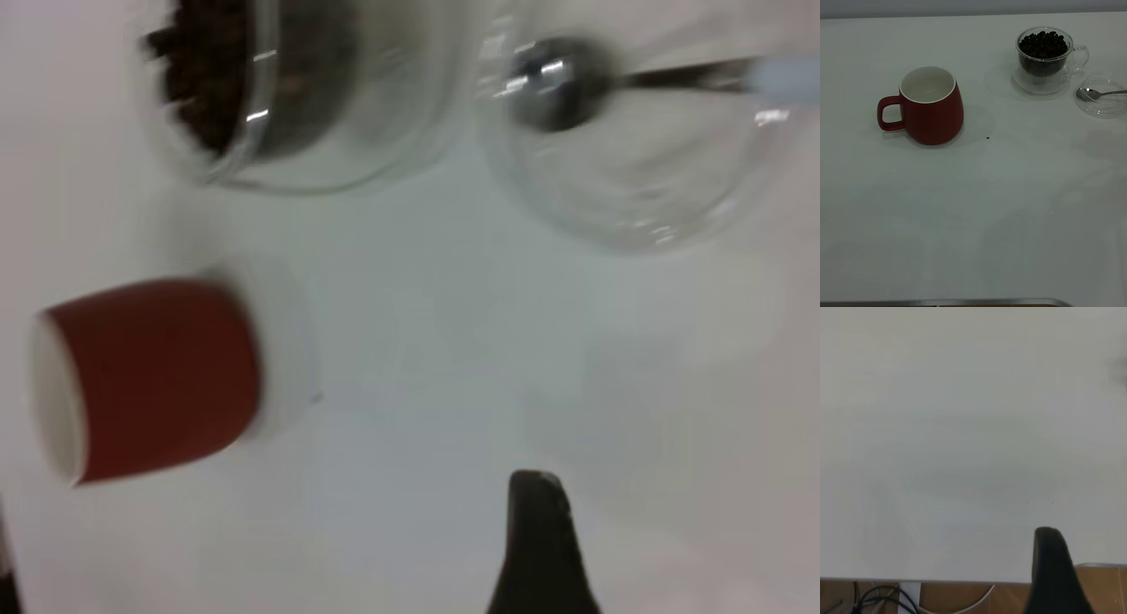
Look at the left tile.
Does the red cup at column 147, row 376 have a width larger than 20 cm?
Nope

